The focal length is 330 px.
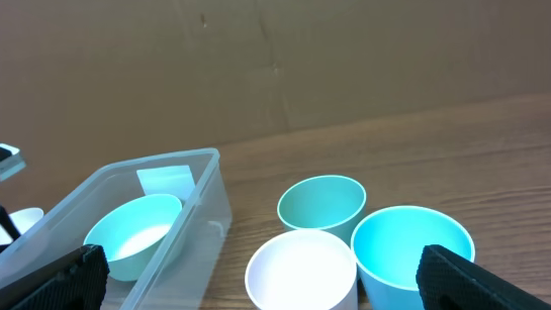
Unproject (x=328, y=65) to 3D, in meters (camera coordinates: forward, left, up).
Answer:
(0.573, -0.091, 0.157)

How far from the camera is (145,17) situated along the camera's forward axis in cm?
57.1

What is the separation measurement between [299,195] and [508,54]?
449 millimetres

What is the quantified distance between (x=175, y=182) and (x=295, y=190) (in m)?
0.193

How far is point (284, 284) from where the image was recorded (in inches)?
9.16

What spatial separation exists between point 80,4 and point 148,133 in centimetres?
27.4

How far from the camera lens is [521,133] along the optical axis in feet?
1.503

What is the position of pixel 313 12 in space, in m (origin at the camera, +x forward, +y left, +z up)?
(0.535, -0.063, 0.235)

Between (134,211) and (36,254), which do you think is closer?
(36,254)

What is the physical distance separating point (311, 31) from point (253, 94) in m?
0.154

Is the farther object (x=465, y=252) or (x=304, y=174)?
(x=304, y=174)

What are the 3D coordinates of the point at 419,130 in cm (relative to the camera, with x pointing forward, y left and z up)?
(53.3, -22.8, 3.9)

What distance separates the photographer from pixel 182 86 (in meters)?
0.626

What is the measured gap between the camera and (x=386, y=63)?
1.833 feet

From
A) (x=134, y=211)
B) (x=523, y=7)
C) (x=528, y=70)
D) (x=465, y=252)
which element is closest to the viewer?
(x=465, y=252)

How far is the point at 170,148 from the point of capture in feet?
2.299

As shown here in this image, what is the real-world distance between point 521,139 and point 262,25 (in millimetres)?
415

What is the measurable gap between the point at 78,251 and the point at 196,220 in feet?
0.794

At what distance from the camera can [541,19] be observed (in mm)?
501

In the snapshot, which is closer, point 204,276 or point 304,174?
point 204,276

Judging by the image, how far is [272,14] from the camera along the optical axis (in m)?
0.544

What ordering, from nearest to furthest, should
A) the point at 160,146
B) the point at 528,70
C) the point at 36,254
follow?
the point at 36,254 → the point at 528,70 → the point at 160,146

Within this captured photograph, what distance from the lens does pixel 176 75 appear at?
2.023ft
